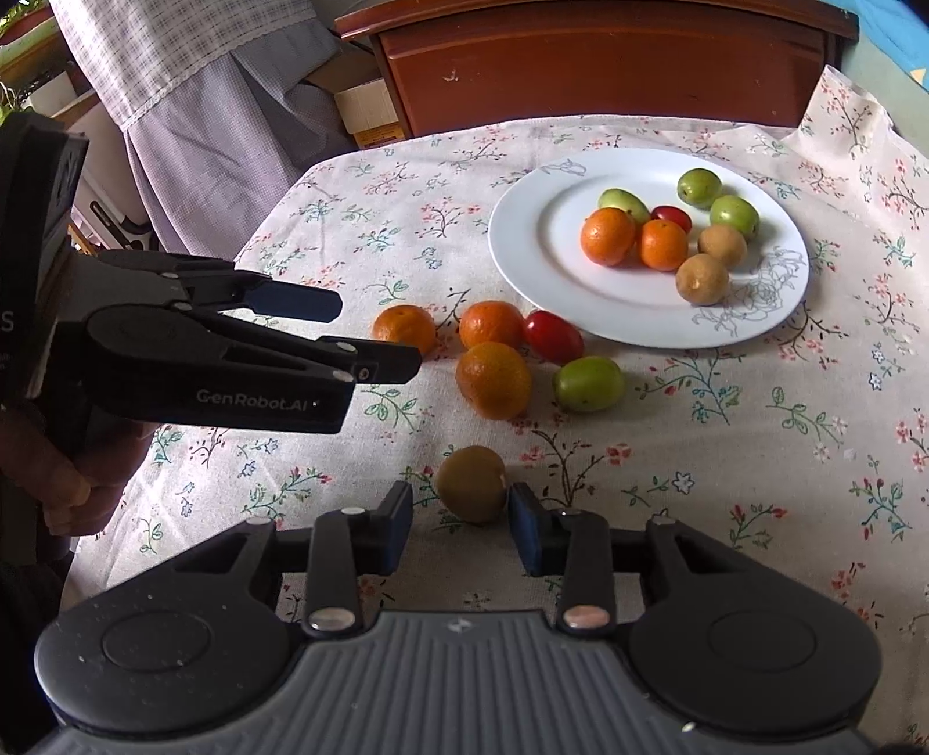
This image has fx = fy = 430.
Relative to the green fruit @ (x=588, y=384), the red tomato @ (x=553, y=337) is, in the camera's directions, 0.4 in left, 0.8 in up and 0.7 in forward.
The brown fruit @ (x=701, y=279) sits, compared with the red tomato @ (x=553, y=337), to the right in the photo.
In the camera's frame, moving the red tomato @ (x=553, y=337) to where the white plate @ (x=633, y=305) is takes 1.9 in right, 0.8 in up and 0.7 in forward.
